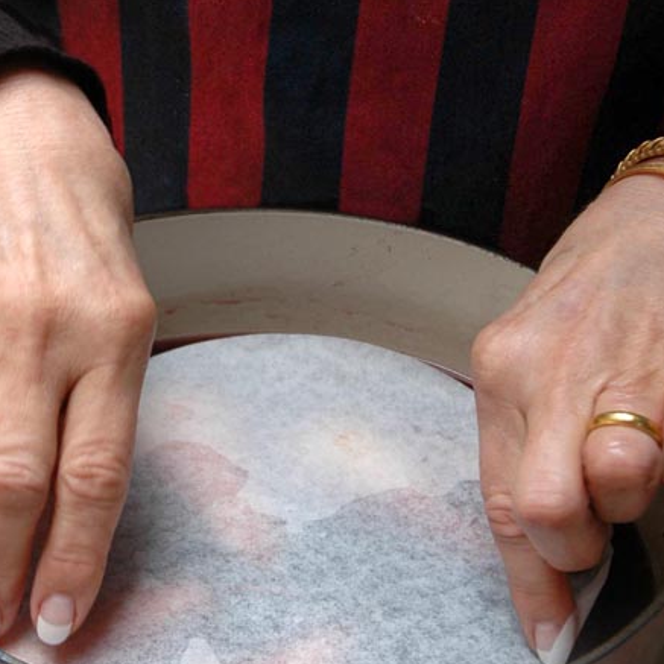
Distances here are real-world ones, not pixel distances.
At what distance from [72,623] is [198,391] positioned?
200 mm

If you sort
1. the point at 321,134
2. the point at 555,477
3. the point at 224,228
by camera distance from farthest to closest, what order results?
the point at 321,134, the point at 224,228, the point at 555,477

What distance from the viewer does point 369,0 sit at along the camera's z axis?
0.79 m

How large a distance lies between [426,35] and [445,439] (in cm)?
28

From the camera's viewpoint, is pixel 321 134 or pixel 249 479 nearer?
pixel 249 479

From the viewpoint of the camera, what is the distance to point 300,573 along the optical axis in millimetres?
571

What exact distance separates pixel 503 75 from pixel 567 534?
403 millimetres

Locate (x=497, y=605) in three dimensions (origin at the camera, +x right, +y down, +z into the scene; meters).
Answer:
(0.08, 0.13, 0.57)

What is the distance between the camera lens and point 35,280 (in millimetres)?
517

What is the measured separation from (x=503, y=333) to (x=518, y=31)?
0.31 meters

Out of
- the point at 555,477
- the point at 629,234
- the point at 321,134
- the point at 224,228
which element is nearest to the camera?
the point at 555,477

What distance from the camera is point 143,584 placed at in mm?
561

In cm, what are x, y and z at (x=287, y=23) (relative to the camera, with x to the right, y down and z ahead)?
(-3, -20, 81)

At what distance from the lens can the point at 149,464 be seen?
63 centimetres

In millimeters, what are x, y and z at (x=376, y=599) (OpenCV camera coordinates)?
(20, 124, 560)

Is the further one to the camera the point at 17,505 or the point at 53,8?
the point at 53,8

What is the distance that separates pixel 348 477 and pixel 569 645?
150mm

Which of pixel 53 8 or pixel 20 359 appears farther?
pixel 53 8

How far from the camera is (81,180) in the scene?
0.57m

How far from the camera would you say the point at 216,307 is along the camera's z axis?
0.76 metres

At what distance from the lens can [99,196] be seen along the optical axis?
22.4 inches

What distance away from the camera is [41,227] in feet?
1.76

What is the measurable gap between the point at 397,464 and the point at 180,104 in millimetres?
349
